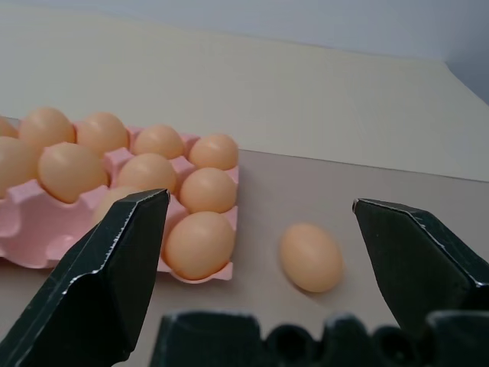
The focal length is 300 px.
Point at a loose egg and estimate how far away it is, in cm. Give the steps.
Position in the image: (309, 256)
Edge pixels: (287, 228), (334, 287)
Apparent span = √((334 - 287)² + (287 - 228)²) = 75 px
Real span ≈ 4.8 cm
Depth = focal length × real span / apparent span = 300 × 4.8 / 75 = 19.2 cm
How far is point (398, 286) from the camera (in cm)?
7.7
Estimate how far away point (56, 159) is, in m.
0.206
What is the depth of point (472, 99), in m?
0.520
